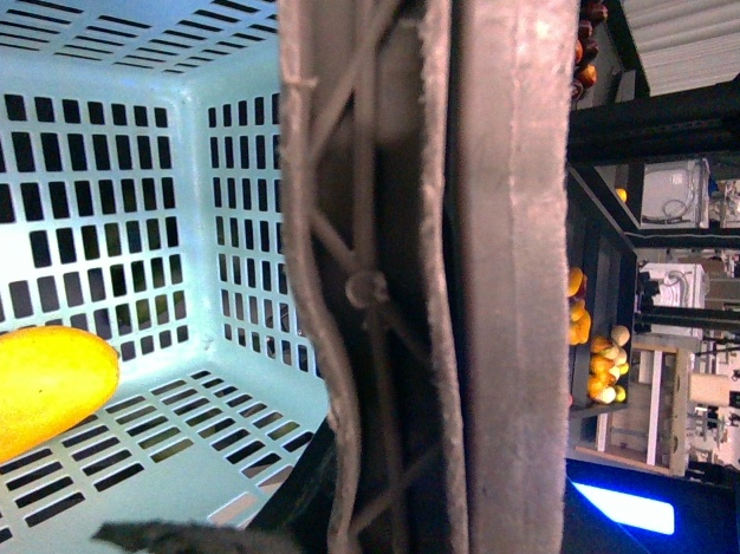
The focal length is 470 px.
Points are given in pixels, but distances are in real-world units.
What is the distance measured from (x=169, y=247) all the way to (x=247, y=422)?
13.3cm

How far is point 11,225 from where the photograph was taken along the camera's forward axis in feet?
0.832

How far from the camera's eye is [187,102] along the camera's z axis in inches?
12.38

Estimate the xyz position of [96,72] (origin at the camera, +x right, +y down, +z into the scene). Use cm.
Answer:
(-15.7, -11.7, 26.9)

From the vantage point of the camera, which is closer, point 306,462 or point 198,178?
point 306,462

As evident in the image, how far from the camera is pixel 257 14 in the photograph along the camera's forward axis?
209mm

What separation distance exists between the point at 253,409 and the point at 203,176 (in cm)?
16.4

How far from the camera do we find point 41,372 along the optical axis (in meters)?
0.228

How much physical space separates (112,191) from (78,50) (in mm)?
82

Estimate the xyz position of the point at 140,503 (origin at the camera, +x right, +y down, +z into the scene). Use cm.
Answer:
(-11.2, 11.0, 22.6)

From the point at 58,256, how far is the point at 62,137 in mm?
68

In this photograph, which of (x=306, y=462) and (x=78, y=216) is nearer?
(x=306, y=462)

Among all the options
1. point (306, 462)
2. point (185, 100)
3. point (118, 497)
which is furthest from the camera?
point (185, 100)

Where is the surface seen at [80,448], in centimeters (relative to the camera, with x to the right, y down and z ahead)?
(-16.1, 9.6, 25.9)

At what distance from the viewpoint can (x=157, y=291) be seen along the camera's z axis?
0.325 m

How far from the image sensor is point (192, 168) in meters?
0.325

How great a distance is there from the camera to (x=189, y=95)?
31.4cm

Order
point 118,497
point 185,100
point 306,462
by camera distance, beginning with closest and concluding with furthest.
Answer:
point 306,462
point 118,497
point 185,100

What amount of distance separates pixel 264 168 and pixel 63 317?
15.0cm

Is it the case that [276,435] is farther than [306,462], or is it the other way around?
[276,435]

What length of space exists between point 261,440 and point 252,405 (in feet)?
0.119

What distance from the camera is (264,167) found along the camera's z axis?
29.5 cm

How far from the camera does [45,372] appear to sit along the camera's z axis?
9.03 inches
